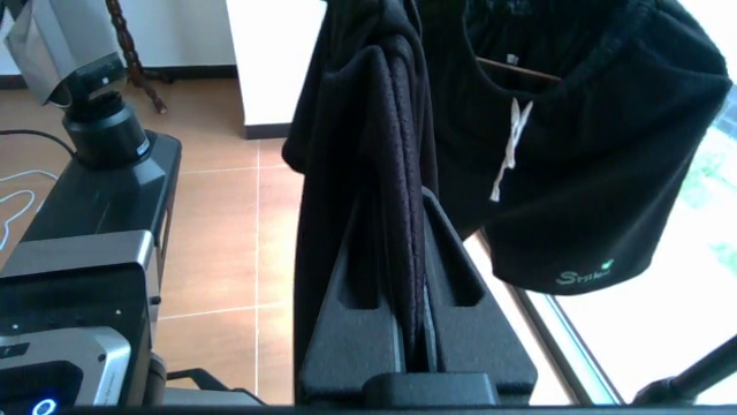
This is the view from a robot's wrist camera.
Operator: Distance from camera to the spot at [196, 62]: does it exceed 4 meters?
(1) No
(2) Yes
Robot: (1) No
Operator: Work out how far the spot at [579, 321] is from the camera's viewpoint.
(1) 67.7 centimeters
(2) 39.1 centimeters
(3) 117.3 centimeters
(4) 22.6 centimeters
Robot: (3) 117.3 centimeters
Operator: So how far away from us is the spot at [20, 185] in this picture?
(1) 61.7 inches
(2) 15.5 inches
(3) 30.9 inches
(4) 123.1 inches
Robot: (1) 61.7 inches
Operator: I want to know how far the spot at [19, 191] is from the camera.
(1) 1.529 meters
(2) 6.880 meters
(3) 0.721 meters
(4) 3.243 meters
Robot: (1) 1.529 meters
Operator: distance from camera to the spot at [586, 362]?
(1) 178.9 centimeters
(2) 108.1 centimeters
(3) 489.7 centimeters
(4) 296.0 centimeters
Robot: (2) 108.1 centimeters
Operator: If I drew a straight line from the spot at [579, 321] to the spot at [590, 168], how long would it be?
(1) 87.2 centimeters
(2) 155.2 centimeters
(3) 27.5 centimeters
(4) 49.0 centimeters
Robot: (1) 87.2 centimeters
